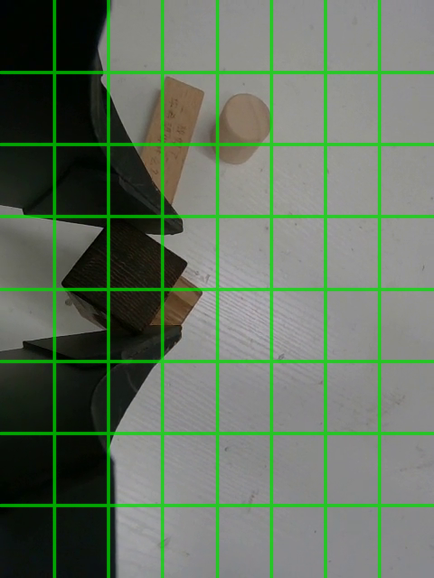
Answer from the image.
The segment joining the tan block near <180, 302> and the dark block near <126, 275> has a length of 6.5 centimeters.
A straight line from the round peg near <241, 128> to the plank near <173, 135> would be 3.9 centimeters long.
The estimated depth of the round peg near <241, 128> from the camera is 19.6 centimeters.
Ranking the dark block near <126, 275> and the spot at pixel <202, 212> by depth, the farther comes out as the spot at pixel <202, 212>.
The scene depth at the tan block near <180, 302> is 17.7 centimeters.
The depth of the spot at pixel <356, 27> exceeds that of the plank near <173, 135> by 5.8 centimeters.
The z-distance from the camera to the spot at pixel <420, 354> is 24.8 centimeters.
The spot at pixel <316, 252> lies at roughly 23.4 centimeters from the camera.
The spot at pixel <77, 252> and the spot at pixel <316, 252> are 14.9 centimeters apart.
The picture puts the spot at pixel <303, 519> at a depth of 21.5 centimeters.
